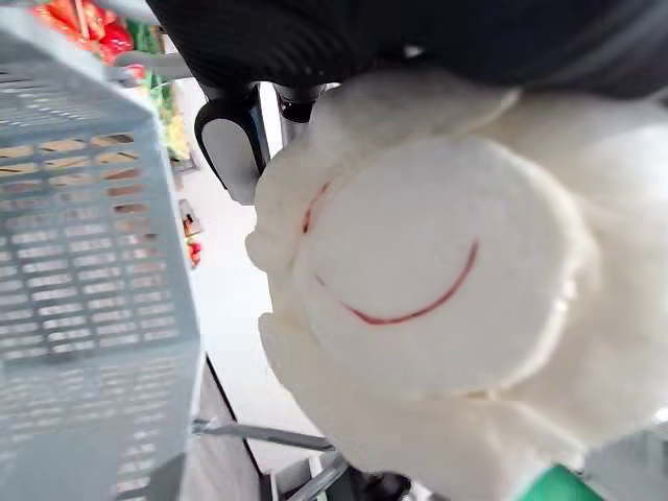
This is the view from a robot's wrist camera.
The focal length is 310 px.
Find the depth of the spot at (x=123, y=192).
Roughly 10.7 in.
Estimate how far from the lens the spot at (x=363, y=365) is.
Roughly 2.5 in.
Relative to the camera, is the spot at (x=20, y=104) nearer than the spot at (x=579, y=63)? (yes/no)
No.
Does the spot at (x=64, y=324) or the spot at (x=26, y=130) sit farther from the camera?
The spot at (x=64, y=324).
